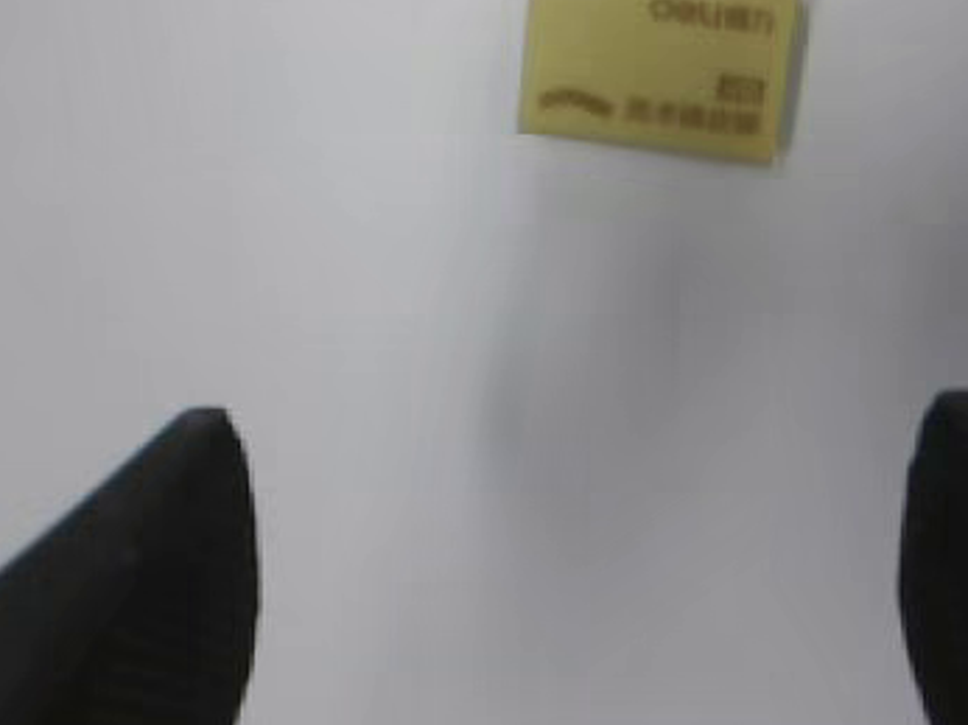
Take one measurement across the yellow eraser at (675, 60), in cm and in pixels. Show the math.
Physical size ~ 3.1 cm
Edges: (526, 40), (787, 75)
Size in pixels = sqrt((787 - 526)**2 + (75 - 40)**2) = 263 px
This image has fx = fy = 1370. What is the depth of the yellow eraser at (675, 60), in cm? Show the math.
Distance = focal length * physical size / size in pixels = 1370 * 3.1 / 263 = 16.1 cm
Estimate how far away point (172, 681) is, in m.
0.10
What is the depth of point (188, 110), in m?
0.18
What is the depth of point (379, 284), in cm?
18.2
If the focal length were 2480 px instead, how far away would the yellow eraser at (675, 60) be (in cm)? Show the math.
Distance = focal length * physical size / size in pixels = 2480 * 3.1 / 263 = 29.2 cm
